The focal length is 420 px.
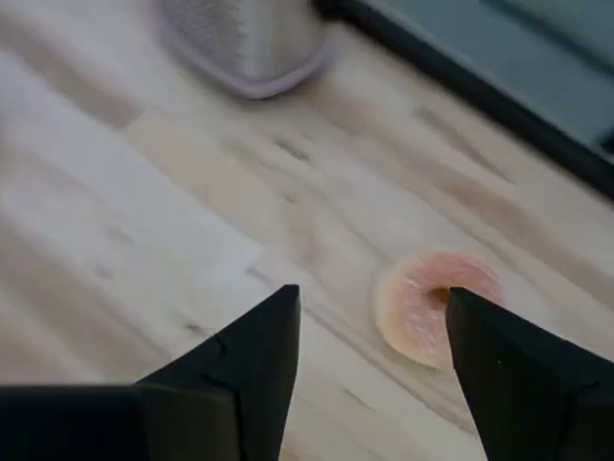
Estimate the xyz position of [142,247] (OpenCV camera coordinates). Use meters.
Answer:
(-0.117, 0.012, 0.305)

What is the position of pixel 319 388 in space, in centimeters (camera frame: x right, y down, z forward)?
(0.9, 10.6, 27.9)

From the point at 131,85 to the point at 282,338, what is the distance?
1.103 feet

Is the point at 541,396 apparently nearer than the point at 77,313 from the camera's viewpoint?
Yes

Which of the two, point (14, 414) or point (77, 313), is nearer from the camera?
point (14, 414)

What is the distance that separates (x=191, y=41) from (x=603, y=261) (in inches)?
15.25

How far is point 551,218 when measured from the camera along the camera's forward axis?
13.49 inches

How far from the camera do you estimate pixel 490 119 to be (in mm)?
374

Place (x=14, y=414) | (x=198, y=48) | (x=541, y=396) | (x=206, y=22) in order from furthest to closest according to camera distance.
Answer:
(x=198, y=48) > (x=206, y=22) > (x=541, y=396) > (x=14, y=414)

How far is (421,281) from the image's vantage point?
0.279 metres

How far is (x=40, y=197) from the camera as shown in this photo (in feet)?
1.026

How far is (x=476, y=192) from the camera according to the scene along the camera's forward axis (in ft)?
1.133

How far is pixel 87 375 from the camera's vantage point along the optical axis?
0.272 meters

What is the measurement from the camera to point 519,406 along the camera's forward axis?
0.226ft

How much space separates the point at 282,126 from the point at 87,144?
0.495ft

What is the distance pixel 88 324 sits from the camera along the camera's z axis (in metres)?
0.283

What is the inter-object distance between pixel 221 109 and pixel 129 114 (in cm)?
7.2
